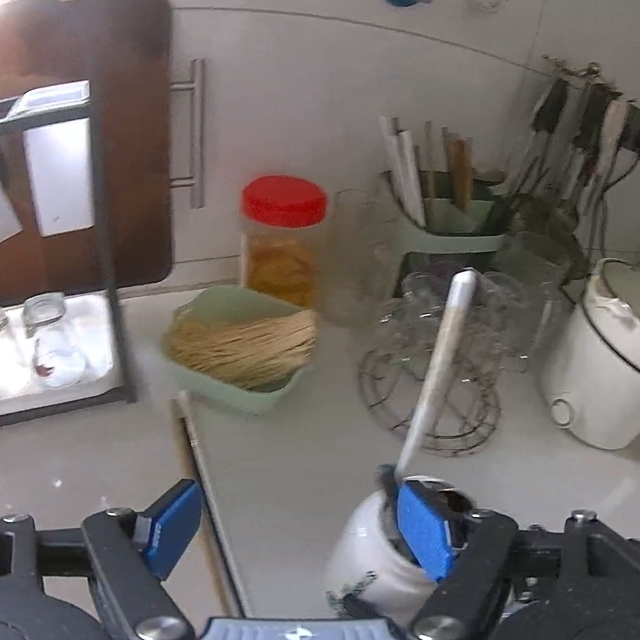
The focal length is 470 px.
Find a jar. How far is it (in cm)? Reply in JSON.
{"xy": [282, 208], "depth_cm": 45.4}
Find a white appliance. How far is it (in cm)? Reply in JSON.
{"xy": [627, 350], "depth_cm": 41.4}
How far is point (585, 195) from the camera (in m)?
0.553
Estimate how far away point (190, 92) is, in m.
0.389
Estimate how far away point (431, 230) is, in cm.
53.9
